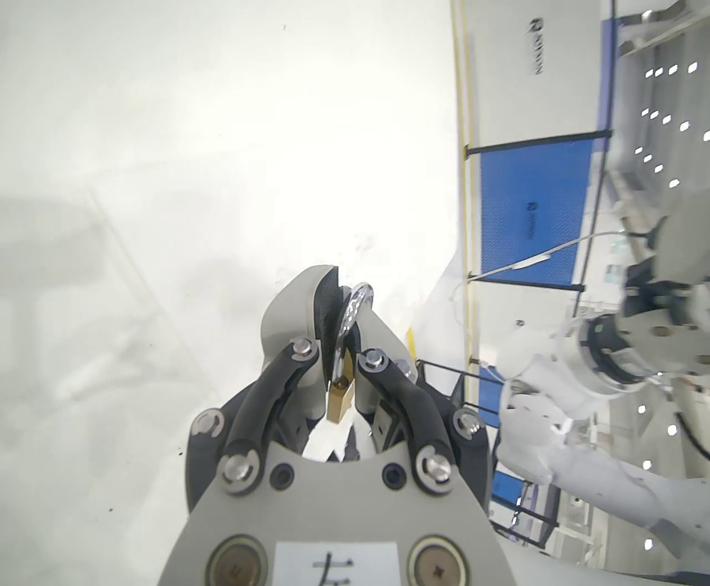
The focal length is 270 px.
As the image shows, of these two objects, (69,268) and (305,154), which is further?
(305,154)

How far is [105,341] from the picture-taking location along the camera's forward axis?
0.13m

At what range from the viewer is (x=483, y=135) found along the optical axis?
2319 millimetres

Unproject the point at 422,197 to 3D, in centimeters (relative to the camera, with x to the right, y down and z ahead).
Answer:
(11.9, -14.7, 40.4)

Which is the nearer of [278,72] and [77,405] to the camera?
[77,405]

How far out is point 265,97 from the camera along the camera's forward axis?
6.77 inches

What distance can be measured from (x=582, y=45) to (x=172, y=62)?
9.202ft

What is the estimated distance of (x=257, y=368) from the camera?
20.5 cm

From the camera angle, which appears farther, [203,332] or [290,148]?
[290,148]

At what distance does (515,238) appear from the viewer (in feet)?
8.54

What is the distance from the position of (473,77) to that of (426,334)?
2246 mm

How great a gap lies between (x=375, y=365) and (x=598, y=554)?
14.748ft

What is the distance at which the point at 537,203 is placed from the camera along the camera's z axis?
91.88 inches

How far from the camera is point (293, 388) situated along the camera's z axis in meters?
0.09

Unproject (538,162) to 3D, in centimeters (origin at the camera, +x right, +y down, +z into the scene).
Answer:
(165.6, -112.0, 217.9)

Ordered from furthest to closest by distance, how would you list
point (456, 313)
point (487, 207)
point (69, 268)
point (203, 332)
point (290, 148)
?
1. point (456, 313)
2. point (487, 207)
3. point (290, 148)
4. point (203, 332)
5. point (69, 268)

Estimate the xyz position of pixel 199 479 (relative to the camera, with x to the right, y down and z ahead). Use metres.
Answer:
(-0.036, 0.046, 0.063)

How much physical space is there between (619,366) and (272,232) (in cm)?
30.1

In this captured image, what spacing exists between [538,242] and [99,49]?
10.247ft

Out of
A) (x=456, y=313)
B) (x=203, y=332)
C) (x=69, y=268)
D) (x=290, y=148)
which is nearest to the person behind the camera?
(x=69, y=268)

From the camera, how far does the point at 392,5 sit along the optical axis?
0.869 ft

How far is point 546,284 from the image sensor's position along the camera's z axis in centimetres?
269.2

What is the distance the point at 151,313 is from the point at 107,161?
77 millimetres
